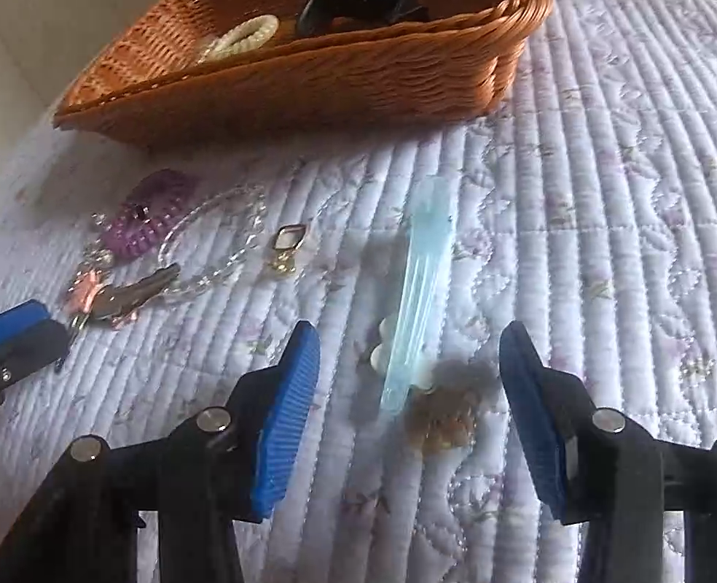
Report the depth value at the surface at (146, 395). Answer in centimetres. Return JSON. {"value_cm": 16.6}
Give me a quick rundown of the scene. A gripper with blue-lined jaws is over a pale quilted bedspread with a faint floral print. Small accessories are spread on it, including a light blue clip, a beaded bracelet and a purple hair tie. A woven basket sits behind them.
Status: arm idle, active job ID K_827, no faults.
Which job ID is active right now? The active job ID is K_827.
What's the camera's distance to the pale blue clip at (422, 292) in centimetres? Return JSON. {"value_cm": 14.8}
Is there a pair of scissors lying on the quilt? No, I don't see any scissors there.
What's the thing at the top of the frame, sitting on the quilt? It's an orange-brown wicker basket with a few items inside.
